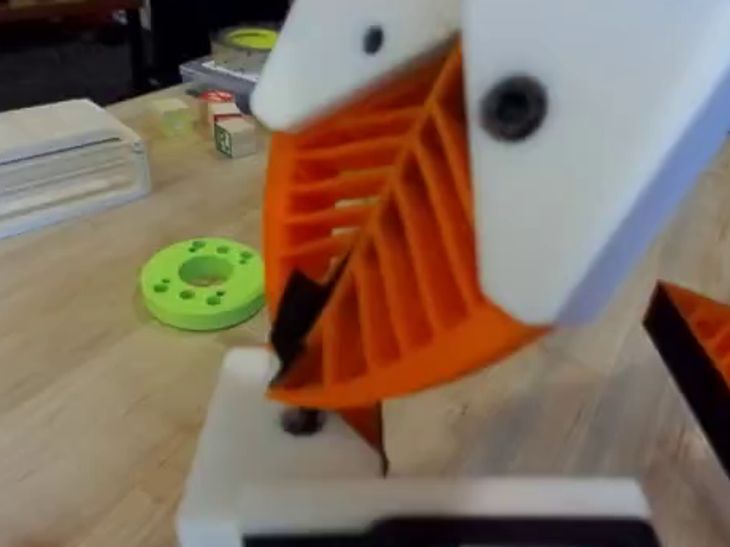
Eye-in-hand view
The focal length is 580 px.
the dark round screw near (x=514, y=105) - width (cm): 1.2
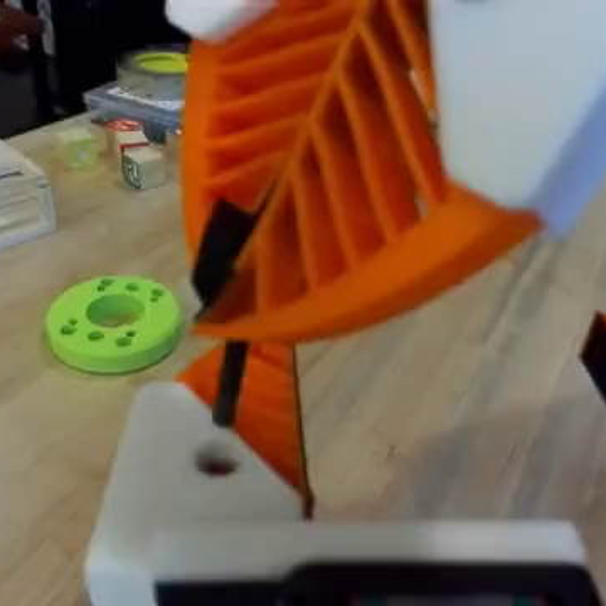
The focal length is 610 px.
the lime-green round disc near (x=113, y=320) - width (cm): 8.5
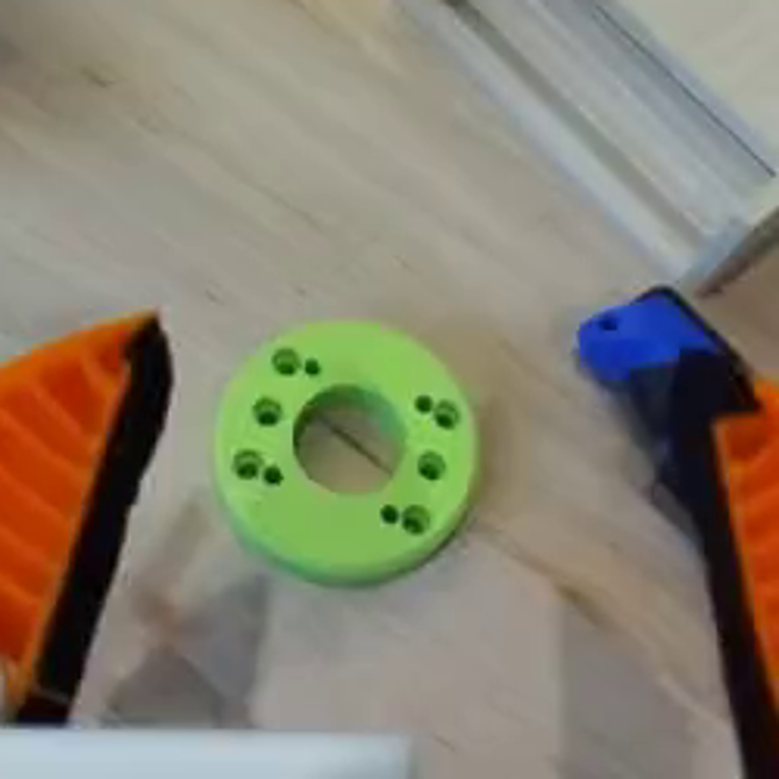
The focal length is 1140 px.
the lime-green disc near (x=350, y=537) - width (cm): 8.5
